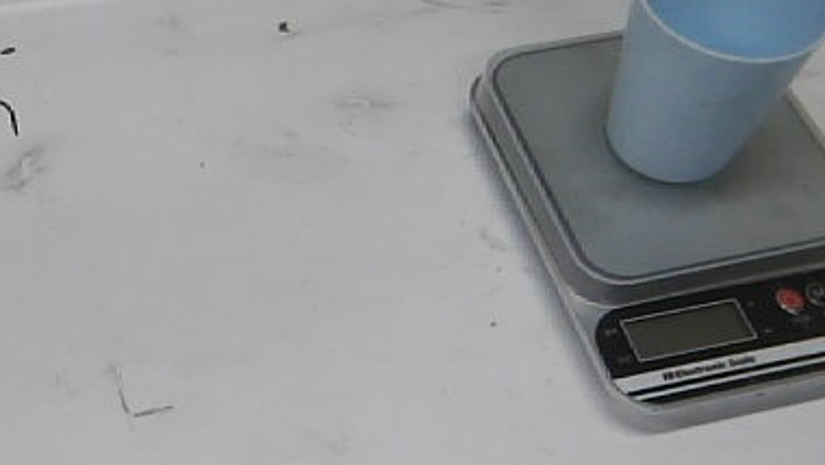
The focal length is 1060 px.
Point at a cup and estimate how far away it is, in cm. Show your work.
Position in the image: (730, 14)
Opposite edges: (632, 5), (771, 105)
Size in pixels = sqrt((771 - 632)^2 + (105 - 5)^2) = 171 px
Real size: about 6.9 cm
Depth = focal length * real size / size in pixels = 1060 * 6.9 / 171 = 42.8 cm
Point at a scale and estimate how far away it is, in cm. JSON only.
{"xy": [737, 292], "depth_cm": 46.4}
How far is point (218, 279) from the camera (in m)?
0.486
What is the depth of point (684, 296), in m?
0.462
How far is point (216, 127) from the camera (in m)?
0.538
